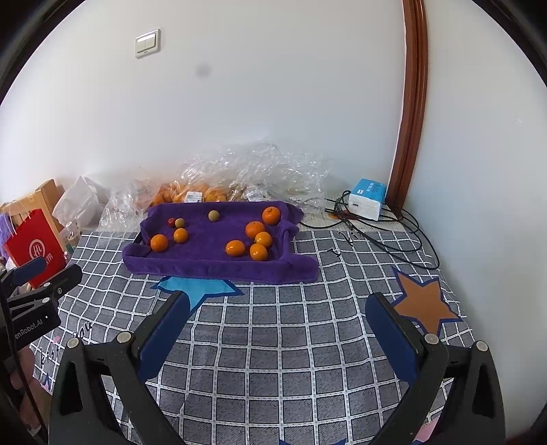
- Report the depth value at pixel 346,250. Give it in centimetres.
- 42.5 centimetres
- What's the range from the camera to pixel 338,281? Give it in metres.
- 0.356 metres
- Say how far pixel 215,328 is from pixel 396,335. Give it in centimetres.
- 27.3 centimetres
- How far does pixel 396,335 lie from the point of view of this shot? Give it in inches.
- 2.8 inches
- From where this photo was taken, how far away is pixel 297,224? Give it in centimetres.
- 50.8 centimetres
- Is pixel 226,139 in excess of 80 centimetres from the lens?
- no
